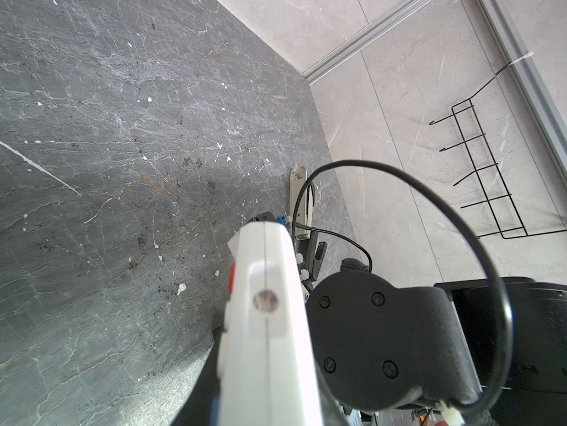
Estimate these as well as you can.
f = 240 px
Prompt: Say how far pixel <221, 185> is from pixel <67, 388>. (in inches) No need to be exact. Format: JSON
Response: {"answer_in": 10}

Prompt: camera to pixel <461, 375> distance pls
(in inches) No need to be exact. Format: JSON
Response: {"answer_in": 4}

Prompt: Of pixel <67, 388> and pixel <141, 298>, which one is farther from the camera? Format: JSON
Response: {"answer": "pixel <141, 298>"}

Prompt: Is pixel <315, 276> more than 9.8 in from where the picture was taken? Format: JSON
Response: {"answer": true}

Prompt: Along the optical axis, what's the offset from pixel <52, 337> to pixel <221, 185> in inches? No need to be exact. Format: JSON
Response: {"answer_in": 7}

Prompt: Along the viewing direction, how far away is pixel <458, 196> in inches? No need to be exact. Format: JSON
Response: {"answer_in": 27}

